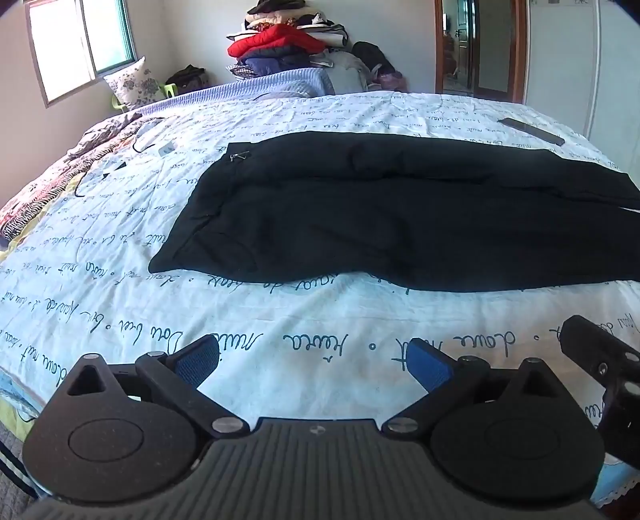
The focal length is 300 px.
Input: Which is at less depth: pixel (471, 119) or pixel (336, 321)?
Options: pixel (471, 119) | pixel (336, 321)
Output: pixel (336, 321)
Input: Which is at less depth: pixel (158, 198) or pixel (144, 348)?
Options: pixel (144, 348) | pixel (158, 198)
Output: pixel (144, 348)
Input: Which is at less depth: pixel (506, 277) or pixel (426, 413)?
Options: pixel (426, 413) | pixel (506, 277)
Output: pixel (426, 413)
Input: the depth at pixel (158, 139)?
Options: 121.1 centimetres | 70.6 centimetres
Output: 70.6 centimetres
